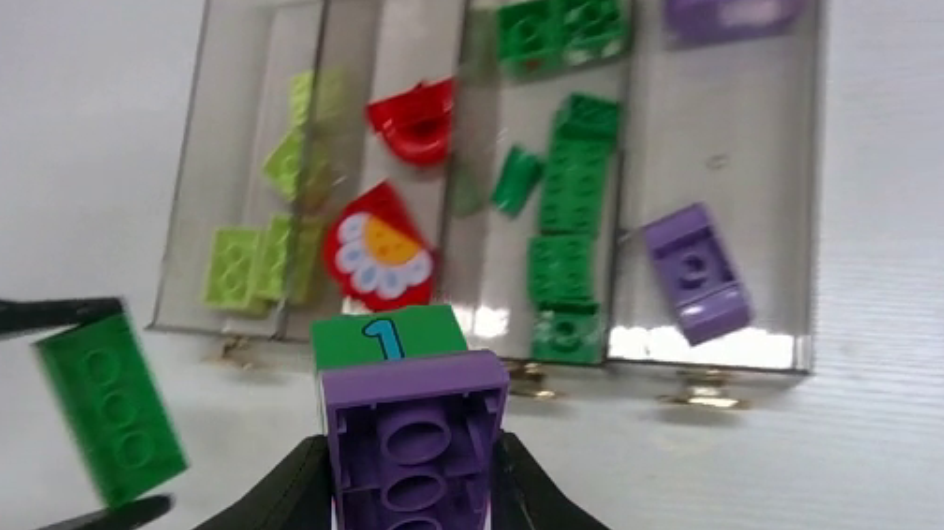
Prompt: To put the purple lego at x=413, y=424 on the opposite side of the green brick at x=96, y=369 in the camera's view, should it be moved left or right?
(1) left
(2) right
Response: (1) left

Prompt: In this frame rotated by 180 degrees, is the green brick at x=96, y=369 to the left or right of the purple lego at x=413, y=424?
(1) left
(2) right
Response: (2) right

